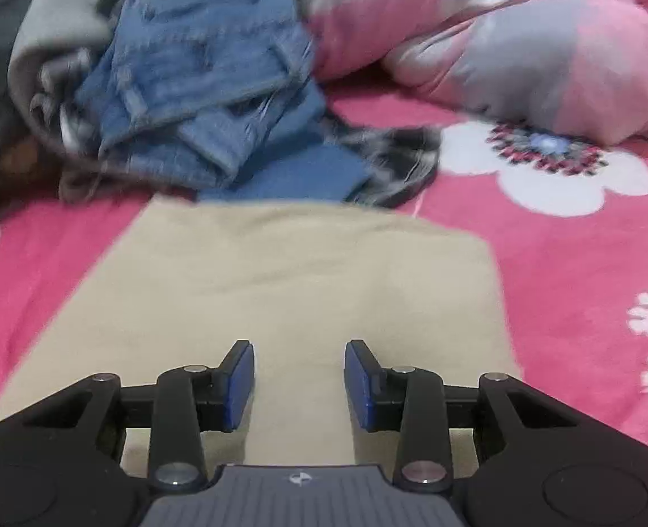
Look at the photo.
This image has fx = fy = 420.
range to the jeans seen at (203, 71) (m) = 0.344
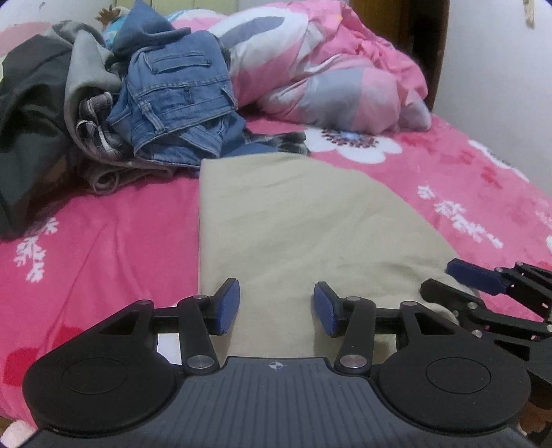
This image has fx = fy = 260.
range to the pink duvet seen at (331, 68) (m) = 0.563
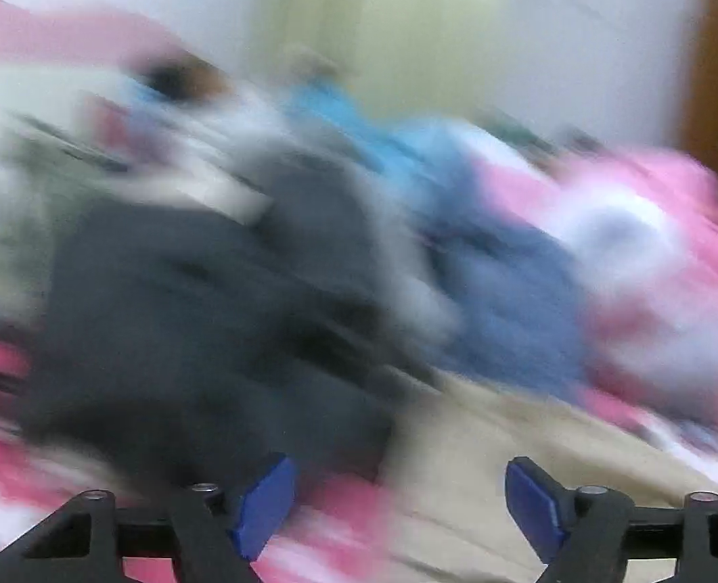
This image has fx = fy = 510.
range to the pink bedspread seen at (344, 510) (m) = 0.379
